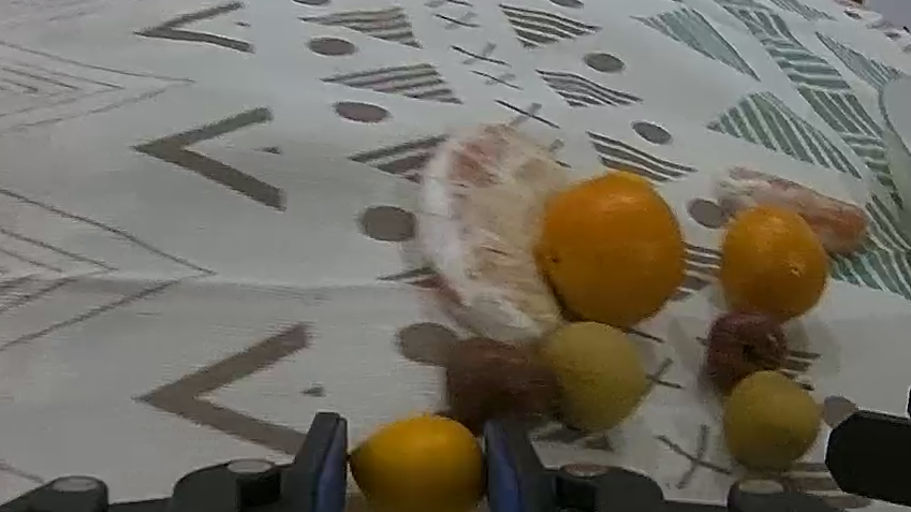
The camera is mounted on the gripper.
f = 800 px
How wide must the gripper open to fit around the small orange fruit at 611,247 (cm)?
about 4 cm
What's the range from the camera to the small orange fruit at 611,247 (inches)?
about 8 in
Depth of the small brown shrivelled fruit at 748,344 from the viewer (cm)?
about 21 cm
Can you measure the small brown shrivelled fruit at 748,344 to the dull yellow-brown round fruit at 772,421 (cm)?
about 3 cm
